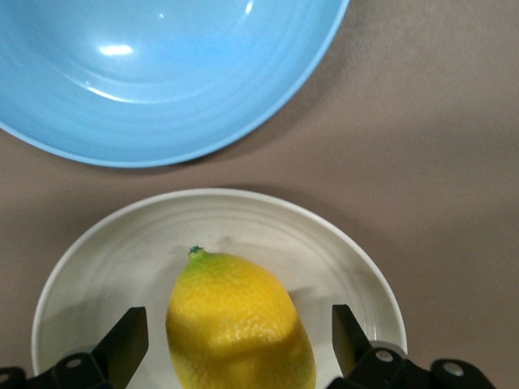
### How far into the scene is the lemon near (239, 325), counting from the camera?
5.0 inches

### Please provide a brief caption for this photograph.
Gripper approaching a lemon on a plate

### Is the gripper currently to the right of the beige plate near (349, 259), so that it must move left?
no

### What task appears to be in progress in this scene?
The gripper appears to be positioned to grasp or release the lemon on the pale plate.

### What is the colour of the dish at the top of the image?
The dish at the top is light blue.

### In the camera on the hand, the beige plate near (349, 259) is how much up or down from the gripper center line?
1.1 inches up

